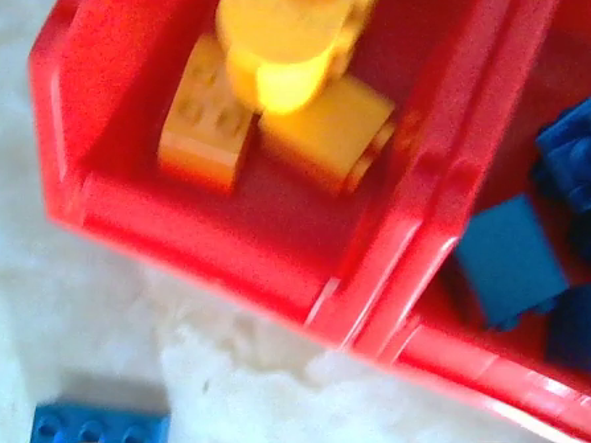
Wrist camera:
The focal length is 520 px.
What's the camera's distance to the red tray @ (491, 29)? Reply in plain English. About 14.7 centimetres.
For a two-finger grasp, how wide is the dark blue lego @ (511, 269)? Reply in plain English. The dark blue lego @ (511, 269): about 3.2 centimetres.
